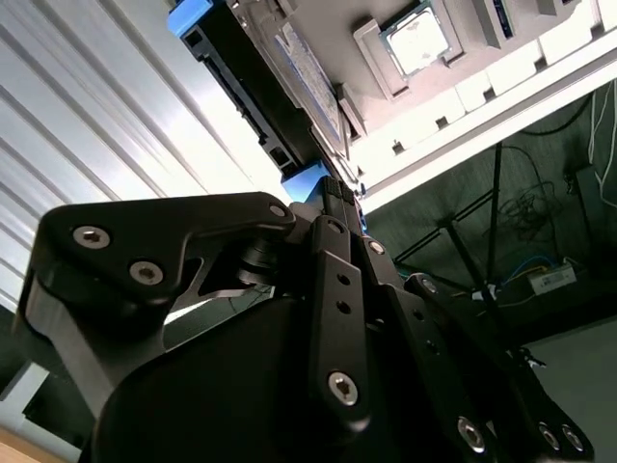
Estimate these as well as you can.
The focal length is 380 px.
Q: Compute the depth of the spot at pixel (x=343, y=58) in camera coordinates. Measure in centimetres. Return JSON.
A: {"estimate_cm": 27.7}
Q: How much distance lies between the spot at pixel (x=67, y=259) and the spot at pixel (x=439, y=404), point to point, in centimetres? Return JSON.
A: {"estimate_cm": 7.2}
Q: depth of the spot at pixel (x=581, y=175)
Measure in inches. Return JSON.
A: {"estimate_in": 47.9}
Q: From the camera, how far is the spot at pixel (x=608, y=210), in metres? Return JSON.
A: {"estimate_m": 1.294}
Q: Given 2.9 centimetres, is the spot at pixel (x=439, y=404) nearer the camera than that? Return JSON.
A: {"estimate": false}
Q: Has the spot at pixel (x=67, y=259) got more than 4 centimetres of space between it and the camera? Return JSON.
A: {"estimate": true}
